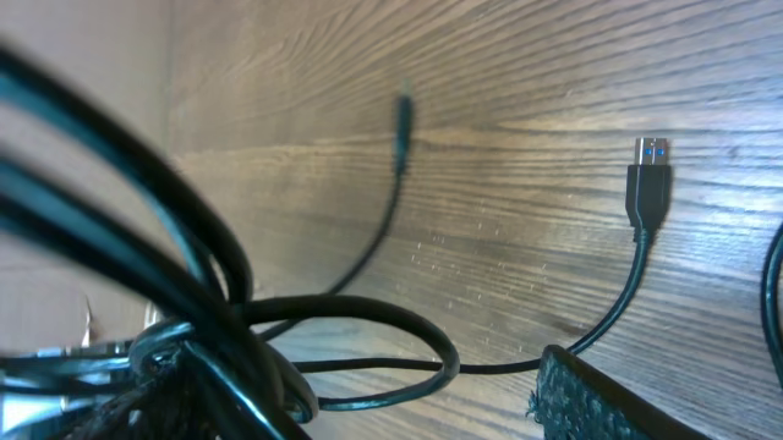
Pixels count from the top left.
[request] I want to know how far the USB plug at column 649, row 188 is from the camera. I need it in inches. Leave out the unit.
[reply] 7.3
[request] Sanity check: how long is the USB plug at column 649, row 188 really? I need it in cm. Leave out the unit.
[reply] 4.4
